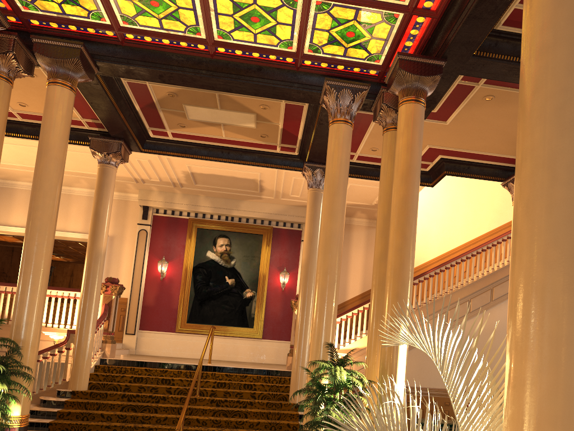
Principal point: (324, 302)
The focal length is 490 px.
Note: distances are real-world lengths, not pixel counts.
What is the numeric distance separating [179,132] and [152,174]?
3.46 metres

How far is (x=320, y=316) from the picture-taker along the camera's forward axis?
6.83m

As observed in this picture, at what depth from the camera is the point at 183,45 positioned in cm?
694

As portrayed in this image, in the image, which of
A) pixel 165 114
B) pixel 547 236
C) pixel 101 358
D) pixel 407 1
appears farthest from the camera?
pixel 101 358

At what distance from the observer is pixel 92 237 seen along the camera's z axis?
9566 millimetres

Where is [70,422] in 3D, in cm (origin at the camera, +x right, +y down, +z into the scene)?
(-437, 207, 842)

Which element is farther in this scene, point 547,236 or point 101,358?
point 101,358

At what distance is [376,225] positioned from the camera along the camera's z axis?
7.19m

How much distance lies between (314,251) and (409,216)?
411 cm

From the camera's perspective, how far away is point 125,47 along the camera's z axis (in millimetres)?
6976

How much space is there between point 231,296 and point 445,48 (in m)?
10.0

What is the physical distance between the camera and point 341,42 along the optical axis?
662 centimetres

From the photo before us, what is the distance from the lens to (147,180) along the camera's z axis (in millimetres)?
13436

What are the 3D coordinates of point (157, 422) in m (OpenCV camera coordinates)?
(-3.00, 2.18, 8.82)

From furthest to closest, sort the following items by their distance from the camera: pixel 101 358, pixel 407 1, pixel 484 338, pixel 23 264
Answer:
1. pixel 484 338
2. pixel 101 358
3. pixel 23 264
4. pixel 407 1

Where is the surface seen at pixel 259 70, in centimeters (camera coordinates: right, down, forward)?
(-102, -343, 723)

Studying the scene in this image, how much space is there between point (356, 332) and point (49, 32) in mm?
10919

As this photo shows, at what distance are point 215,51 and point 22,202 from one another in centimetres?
1041

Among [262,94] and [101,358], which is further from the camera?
[101,358]

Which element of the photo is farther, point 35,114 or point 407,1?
point 35,114

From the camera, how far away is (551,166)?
1.34 metres

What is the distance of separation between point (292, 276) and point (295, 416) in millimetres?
6334

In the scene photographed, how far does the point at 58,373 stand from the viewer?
9381 mm
